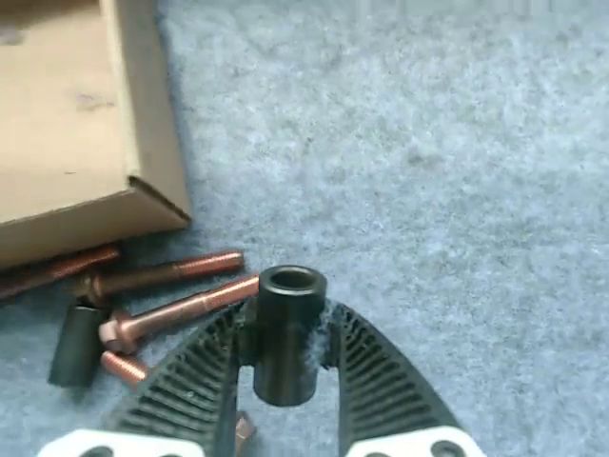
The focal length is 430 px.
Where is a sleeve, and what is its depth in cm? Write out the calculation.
Pixel: (284, 367)
Edge pixels: (277, 406), (297, 265)
Apparent size = sqrt((297 - 277)^2 + (406 - 265)^2) = 142 px
Physical size: about 3.8 cm
Distance from the camera = focal length * physical size / apparent size = 430 * 3.8 / 142 = 11.5 cm
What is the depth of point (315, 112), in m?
0.21
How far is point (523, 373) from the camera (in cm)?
17.6
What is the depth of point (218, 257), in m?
0.19
